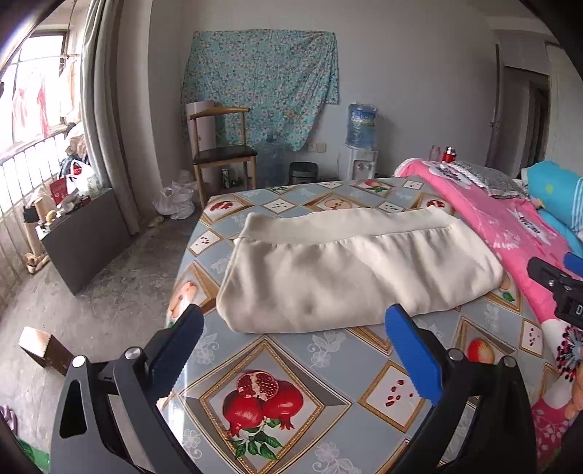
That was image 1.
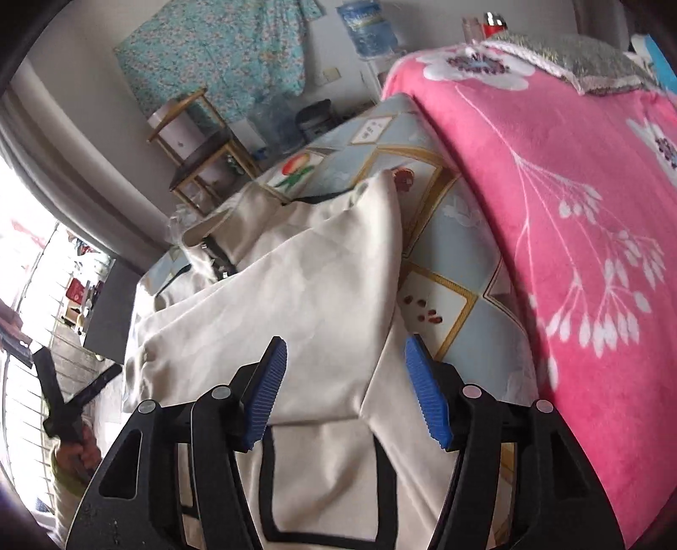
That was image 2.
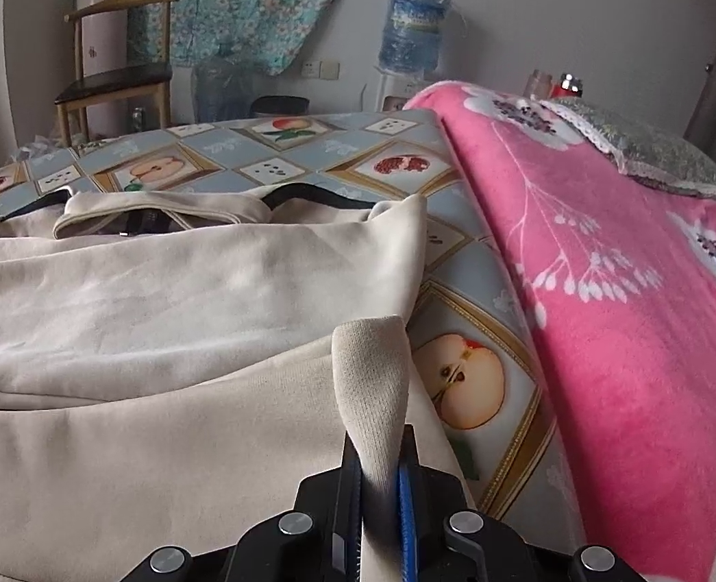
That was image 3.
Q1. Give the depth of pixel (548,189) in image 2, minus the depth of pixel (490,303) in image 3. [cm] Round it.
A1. -12 cm.

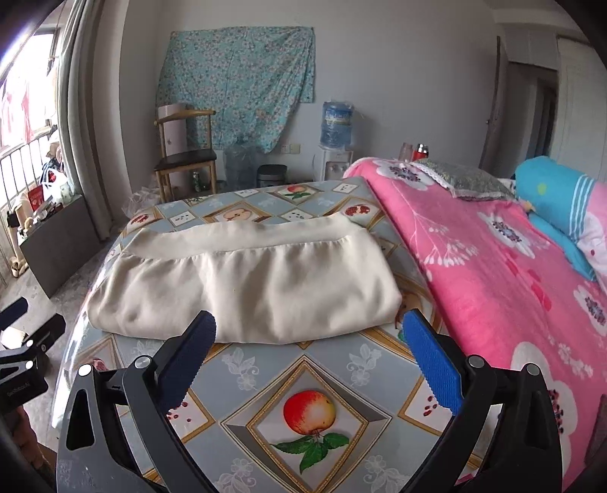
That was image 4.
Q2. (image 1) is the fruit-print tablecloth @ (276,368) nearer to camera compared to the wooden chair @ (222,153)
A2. Yes.

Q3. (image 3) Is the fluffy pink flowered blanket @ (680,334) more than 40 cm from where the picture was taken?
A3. No.

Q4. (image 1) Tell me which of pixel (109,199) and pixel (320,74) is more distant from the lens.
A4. Pixel (320,74).

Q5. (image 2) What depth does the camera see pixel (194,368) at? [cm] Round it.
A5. 26 cm.

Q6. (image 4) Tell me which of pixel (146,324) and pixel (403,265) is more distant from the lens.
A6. Pixel (403,265).

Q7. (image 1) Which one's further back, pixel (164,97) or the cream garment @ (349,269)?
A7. Pixel (164,97).

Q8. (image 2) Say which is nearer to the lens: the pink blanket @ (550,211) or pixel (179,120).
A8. The pink blanket @ (550,211).

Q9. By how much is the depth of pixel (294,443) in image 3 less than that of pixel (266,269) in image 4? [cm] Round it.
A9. 19 cm.

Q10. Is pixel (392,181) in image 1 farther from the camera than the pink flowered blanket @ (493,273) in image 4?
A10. Yes.

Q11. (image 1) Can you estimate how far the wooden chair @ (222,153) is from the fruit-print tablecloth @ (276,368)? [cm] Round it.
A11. 135 cm.

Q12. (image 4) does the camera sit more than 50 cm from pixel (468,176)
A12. Yes.

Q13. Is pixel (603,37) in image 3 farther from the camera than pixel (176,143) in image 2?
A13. Yes.

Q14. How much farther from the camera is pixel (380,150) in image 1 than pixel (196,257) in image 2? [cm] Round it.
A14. 157 cm.

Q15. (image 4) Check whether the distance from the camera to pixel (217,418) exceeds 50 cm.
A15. No.

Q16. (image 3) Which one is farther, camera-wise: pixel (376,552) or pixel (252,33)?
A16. Pixel (252,33).

